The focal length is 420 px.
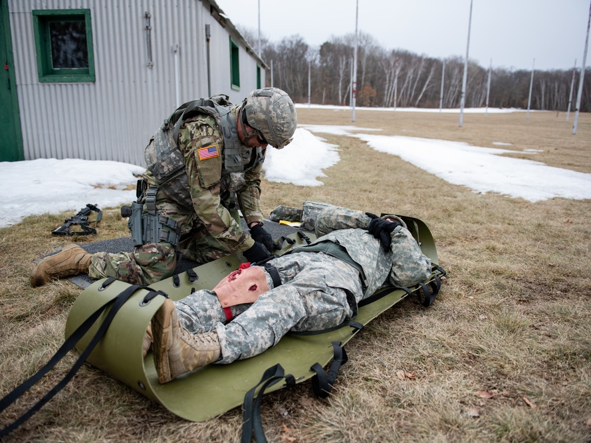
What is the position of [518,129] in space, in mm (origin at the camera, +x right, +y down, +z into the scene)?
(14433, -5991, 27076)

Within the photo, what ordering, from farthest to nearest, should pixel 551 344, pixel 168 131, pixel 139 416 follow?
pixel 168 131 > pixel 551 344 > pixel 139 416

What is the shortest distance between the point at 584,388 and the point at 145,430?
2.19 m

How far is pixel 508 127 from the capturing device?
95.0 feet

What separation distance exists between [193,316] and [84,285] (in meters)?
1.39

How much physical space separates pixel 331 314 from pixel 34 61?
808cm

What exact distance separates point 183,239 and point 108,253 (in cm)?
68

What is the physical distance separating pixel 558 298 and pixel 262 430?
272cm

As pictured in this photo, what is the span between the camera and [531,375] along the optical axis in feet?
7.58

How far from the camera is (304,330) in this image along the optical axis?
2.50 metres

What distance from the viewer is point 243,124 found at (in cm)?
328

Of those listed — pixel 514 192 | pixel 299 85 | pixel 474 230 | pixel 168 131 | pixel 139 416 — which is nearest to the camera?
pixel 139 416

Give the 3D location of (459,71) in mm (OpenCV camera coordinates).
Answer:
(28236, -25847, 71805)

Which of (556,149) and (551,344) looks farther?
(556,149)

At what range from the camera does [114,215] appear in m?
5.38

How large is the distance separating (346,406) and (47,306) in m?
2.21

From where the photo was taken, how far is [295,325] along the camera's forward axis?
2.48m

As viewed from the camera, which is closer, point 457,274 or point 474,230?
point 457,274

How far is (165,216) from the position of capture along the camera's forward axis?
134 inches

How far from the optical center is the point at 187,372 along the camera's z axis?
206 centimetres

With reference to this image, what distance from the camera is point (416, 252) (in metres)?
3.12

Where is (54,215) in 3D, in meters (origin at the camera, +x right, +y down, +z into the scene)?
(-3.03, -0.08, 5.22)

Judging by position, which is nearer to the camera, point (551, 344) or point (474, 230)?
point (551, 344)
